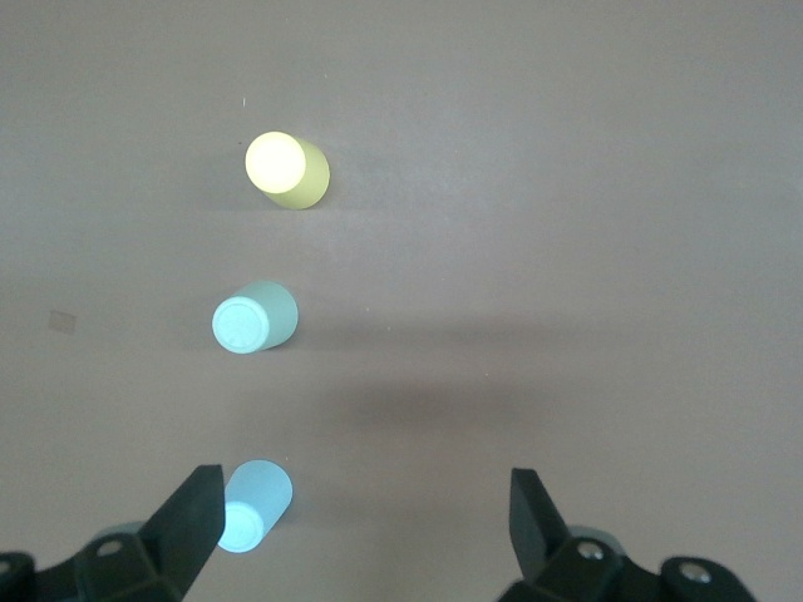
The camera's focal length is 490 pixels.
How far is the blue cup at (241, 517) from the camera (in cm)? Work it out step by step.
Real size ≈ 10.4 cm
Endpoints: (221, 548), (277, 465)
Size in the image = √((277 − 221)² + (548 − 465)²) = 100 px
Distance = focal length × real size ÷ size in the image = 490 × 10.4 ÷ 100 = 51.0 cm
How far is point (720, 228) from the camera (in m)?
0.53
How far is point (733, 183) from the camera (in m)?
0.53
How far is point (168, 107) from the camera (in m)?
0.53
